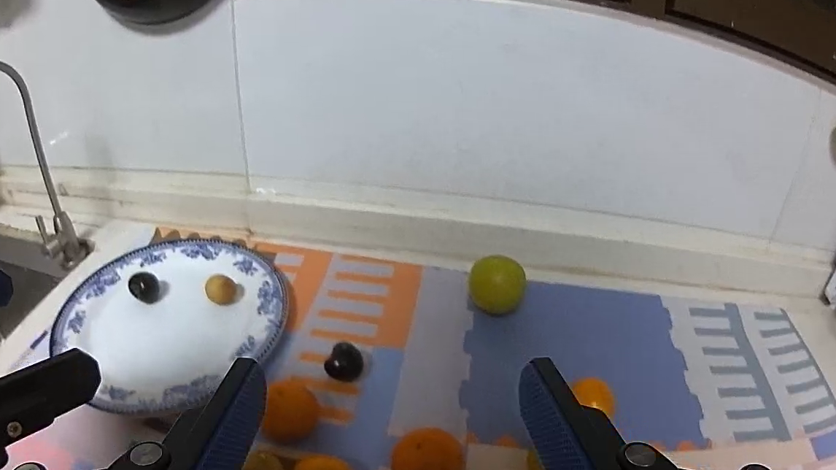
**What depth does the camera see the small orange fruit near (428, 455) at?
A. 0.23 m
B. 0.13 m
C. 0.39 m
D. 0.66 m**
A

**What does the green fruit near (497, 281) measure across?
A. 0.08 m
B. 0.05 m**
B

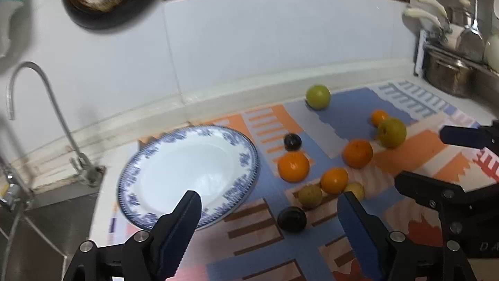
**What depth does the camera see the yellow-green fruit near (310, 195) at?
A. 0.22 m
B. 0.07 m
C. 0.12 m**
A

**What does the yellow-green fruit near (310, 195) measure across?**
0.03 m

